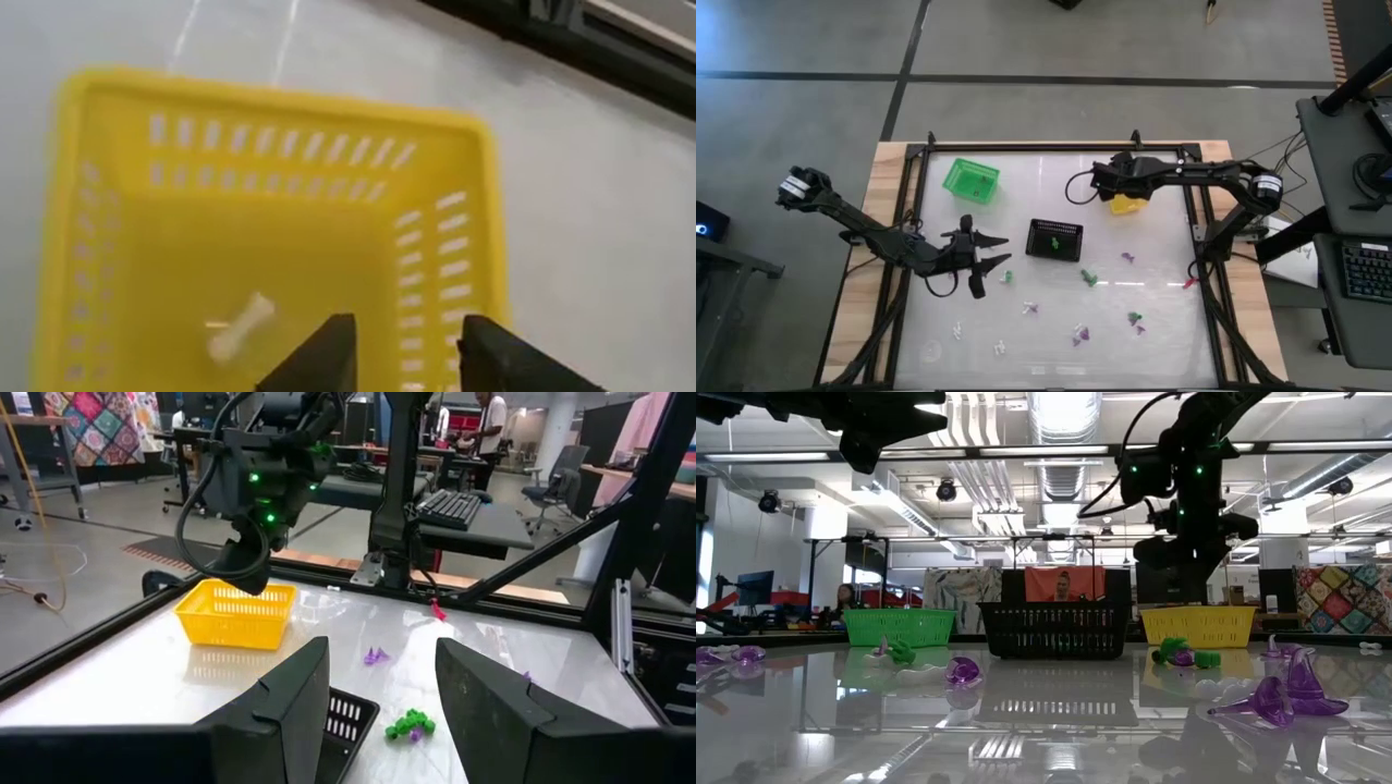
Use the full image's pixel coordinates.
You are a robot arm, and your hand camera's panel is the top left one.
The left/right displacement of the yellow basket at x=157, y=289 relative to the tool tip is 3.0 inches left.
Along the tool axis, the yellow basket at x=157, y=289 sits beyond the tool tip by 2.7 inches.
